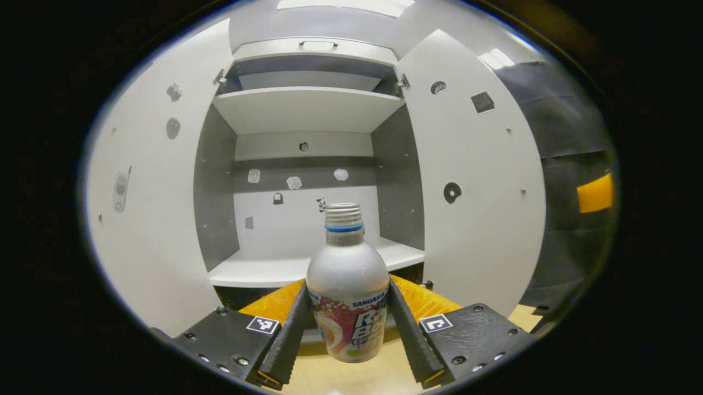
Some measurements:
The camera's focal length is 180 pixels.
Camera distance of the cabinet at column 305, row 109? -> 403 millimetres or so.
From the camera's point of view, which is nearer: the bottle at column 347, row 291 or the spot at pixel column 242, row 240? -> The nearer one is the bottle at column 347, row 291.
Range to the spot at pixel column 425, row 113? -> Looks like 307 millimetres.
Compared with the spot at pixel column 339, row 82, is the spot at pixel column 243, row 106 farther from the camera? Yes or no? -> no
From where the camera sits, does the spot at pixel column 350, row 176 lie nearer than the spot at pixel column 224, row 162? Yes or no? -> no
